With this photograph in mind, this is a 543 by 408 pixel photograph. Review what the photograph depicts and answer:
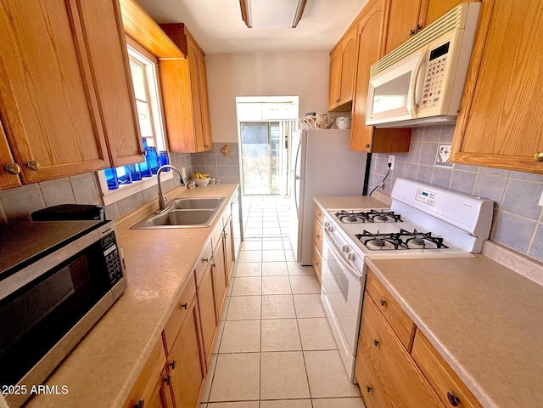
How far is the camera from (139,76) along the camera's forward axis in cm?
204

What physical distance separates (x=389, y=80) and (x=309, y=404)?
6.27ft

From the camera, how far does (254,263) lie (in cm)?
267

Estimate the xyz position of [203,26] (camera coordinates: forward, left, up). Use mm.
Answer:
(2078, 643, 1664)

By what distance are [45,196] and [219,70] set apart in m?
2.49

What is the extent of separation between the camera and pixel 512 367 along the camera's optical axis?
1.86 ft

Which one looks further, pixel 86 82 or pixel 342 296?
pixel 342 296

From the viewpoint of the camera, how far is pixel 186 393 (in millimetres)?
1004

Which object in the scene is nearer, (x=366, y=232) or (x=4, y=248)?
(x=4, y=248)

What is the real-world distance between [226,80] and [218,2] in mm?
1147

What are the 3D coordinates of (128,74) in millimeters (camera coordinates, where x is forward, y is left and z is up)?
(1160, 751, 680)

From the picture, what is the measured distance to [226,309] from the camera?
1.96 m

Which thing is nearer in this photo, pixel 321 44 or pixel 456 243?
pixel 456 243

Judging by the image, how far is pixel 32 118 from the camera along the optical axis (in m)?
0.67

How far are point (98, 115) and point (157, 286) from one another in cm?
75

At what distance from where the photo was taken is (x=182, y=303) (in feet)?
3.16

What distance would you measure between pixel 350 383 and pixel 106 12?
237 centimetres

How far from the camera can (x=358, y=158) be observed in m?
2.28

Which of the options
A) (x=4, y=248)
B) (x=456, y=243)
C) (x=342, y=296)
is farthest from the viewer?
(x=342, y=296)

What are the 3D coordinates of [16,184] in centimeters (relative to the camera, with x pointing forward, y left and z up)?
(62, 71, 6)

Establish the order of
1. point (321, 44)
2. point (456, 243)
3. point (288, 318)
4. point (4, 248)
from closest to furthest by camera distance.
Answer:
point (4, 248), point (456, 243), point (288, 318), point (321, 44)

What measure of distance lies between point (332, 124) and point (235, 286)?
6.75 ft

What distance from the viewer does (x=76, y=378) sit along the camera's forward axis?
1.78 feet
